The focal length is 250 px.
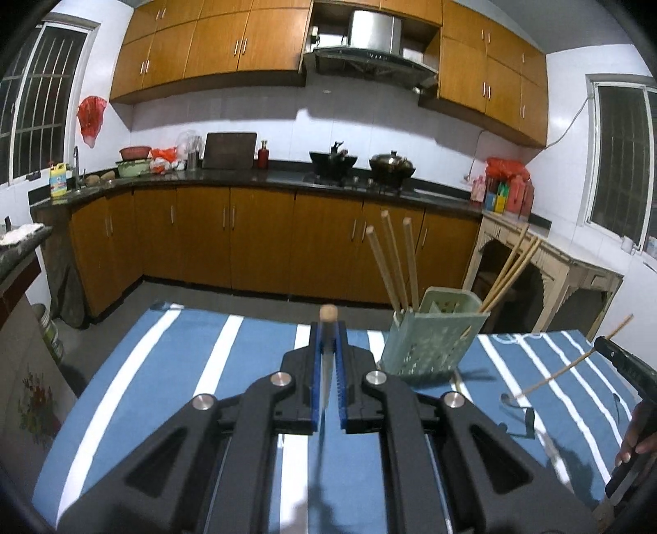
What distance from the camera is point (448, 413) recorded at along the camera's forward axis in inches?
2.42

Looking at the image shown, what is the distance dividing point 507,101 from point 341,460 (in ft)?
7.34

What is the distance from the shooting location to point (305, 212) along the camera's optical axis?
1400 millimetres

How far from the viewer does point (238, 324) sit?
43.8 centimetres

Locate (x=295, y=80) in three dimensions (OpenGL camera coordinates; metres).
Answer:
(-0.230, 1.322, -1.413)

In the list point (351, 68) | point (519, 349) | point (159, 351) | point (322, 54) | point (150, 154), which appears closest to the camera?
point (159, 351)

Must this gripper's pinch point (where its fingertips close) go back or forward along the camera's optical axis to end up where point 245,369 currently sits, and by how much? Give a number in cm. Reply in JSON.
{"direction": "forward", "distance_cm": 21.6}

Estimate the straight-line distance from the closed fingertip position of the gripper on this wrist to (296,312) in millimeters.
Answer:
1452

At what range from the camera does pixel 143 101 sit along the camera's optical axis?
4.713 ft

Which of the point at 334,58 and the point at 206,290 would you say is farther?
the point at 206,290

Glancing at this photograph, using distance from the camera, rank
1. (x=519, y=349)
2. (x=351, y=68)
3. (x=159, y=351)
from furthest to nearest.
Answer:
(x=351, y=68), (x=519, y=349), (x=159, y=351)

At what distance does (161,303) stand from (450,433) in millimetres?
546

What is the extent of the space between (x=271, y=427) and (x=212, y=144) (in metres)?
2.10

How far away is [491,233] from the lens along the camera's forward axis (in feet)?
4.14

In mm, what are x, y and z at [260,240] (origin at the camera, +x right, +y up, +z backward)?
(-405, 166, -1464)

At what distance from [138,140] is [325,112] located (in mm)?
1723

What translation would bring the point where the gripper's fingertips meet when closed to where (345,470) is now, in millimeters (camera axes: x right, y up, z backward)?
(21, -201, -92)

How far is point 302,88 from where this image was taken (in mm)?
1563

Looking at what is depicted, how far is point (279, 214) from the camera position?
1.40 meters

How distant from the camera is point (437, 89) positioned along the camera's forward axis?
126.1 centimetres

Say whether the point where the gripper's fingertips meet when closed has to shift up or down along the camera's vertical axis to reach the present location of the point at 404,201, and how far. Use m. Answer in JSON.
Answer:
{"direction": "up", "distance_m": 0.417}

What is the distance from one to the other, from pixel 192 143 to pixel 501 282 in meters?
2.13

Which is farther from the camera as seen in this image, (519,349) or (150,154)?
(150,154)

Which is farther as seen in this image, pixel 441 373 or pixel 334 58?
pixel 334 58

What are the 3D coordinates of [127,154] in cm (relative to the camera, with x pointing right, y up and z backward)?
(-159.5, 90.0, -137.4)

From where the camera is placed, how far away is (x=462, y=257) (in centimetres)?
152.7
